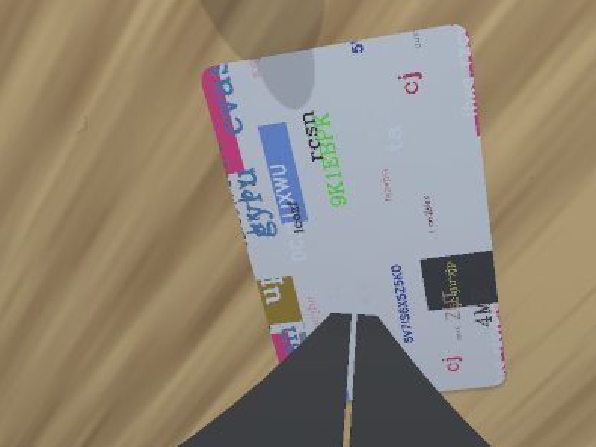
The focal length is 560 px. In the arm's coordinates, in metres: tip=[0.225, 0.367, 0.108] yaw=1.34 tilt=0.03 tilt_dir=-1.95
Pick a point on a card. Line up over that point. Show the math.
Card: pixel (367, 195)
Spot straight below the gripper: (364, 234)
Error right in the image ≈ 0.000 m
Error up in the image ≈ 0.009 m
Image right, in the arm's axes = (cos(yaw), sin(yaw)) = (cos(1.34), sin(1.34)) = (0.229, 0.973)
Image up, in the arm's axes = (-sin(yaw), cos(yaw)) = (-0.973, 0.229)
Move = error right × image right + error up × image up = 0.000 × (0.229, 0.973) + 0.009 × (-0.973, 0.229) = (-0.009, 0.002) m
Goal = tip + move = (0.225, 0.367) + (-0.009, 0.002) = (0.216, 0.369) m
Length of the move = √((-0.009)² + 0.002²) = 0.009 m
Lined up before the move (within 0.02 m)? 0.009 < 0.02, so yes
